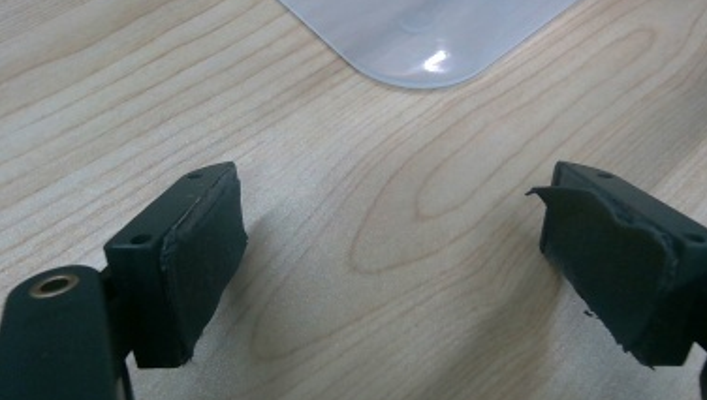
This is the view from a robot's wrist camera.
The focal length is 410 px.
the surface at (377, 271) to the surface at (578, 284) dist: 0.045 m
distance from the surface at (320, 85) to the surface at (140, 260): 0.080 m
the surface at (450, 237) depth (from camera): 0.106 m
depth to the surface at (320, 85): 0.126 m
lens-to-surface at (581, 303) distance: 0.099 m
